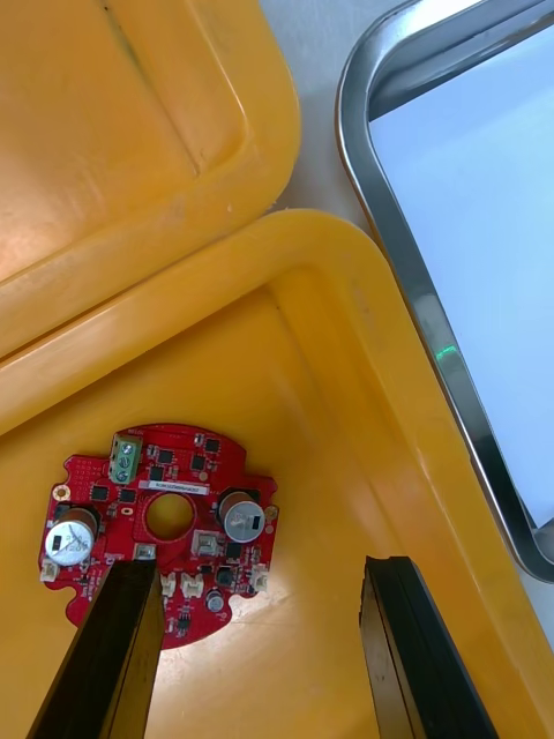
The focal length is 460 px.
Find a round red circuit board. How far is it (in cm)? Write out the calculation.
Pixel: (162, 525)
Endpoints: (47, 511), (270, 555)
Apparent size = sqrt((270 - 47)^2 + (555 - 511)^2) = 227 px
True size ≈ 9.1 cm
Depth = focal length * true size / apparent size = 460 * 9.1 / 227 = 18.4 cm
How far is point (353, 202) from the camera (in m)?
0.187
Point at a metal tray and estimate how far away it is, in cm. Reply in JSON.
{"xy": [398, 243], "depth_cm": 16.3}
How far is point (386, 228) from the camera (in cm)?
16.1
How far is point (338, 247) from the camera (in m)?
0.120
